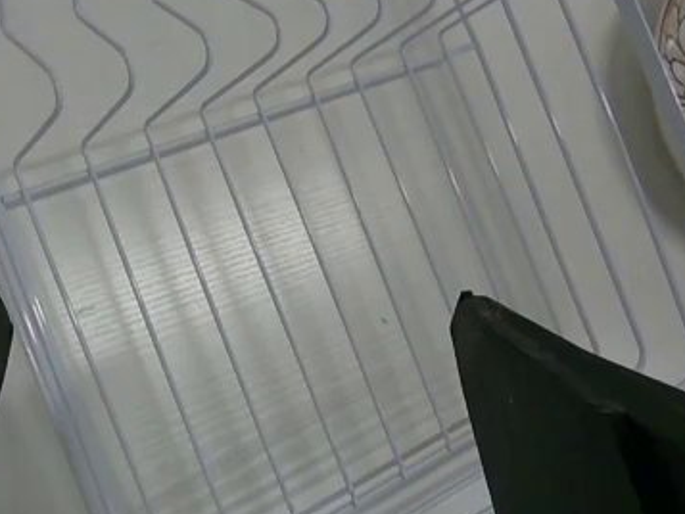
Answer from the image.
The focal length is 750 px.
1. By how much does the camera's distance to point (x=492, y=194) exceed its distance to point (x=108, y=52)?
~9.4 cm.
2. Does point (x=626, y=288) appear deeper in the image than the dish rack @ (x=215, y=296)?
Yes.
3. Tell me how far it is between the dish rack @ (x=215, y=296) and point (x=217, y=261).
~1.7 cm.
4. Of the two, point (x=185, y=45) and point (x=2, y=442), which is closest to the camera?
Point (x=2, y=442).
5. Please determine how far apart point (x=2, y=442) and point (x=492, y=194) are.
~28.8 cm.
